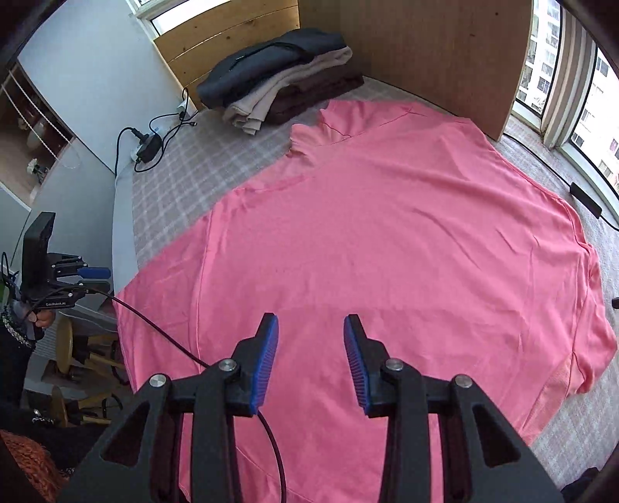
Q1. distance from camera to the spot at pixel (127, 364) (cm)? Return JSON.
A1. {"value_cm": 22.6}

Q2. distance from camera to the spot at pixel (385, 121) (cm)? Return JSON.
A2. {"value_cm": 30.2}

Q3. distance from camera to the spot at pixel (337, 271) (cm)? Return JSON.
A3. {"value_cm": 22.3}

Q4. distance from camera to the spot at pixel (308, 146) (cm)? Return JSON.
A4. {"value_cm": 30.8}

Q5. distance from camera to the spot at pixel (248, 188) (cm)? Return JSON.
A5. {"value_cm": 29.5}

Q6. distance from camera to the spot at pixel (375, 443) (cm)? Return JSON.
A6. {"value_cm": 14.8}

